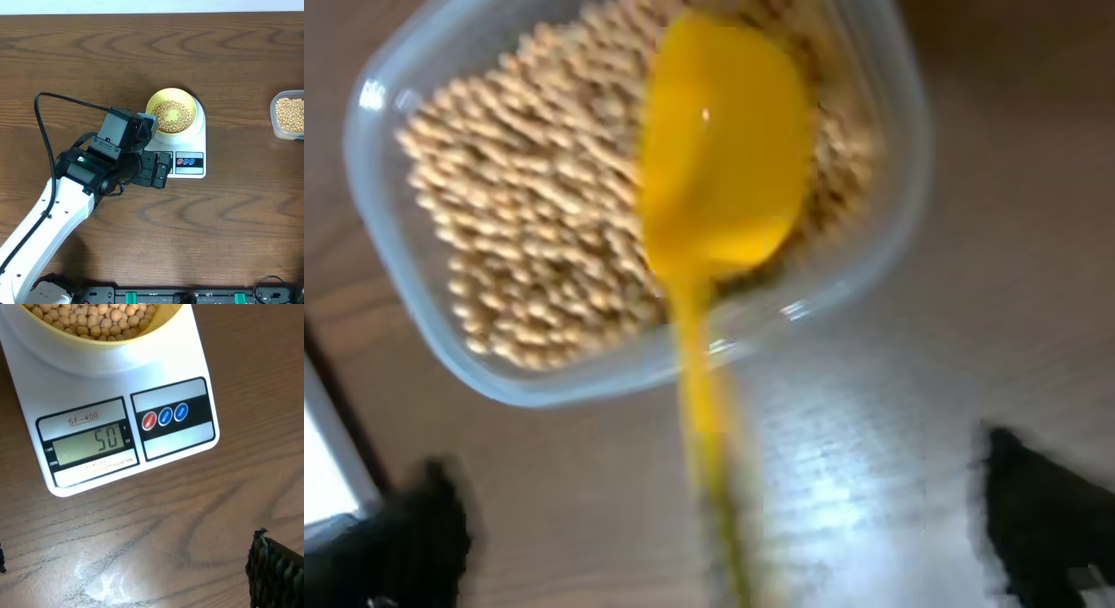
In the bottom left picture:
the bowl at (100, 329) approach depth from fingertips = 11.8cm
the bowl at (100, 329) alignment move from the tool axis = left: 1.6cm, up: 6.8cm
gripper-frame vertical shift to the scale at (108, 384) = up: 3.0cm
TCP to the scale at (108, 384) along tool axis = 13.8cm
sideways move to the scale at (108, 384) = left: 1.4cm
